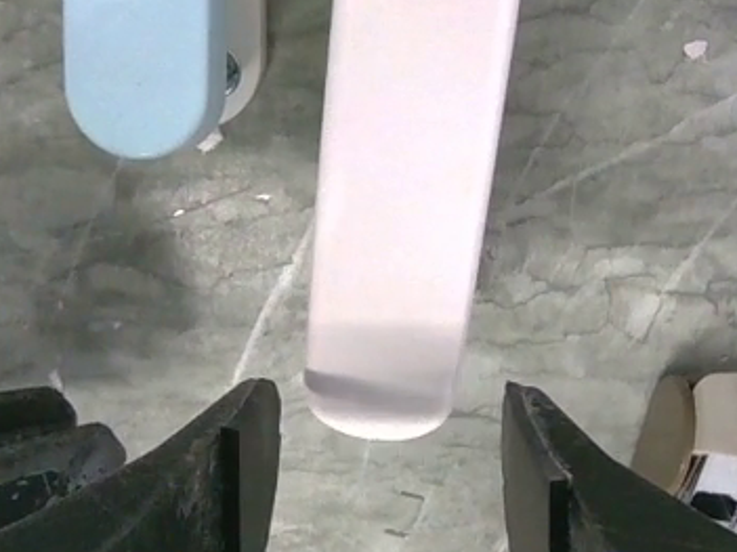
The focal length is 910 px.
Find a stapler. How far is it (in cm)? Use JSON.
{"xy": [410, 110], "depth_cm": 14.1}
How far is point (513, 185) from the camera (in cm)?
18.7
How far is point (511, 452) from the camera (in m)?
0.134
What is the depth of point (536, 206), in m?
0.189
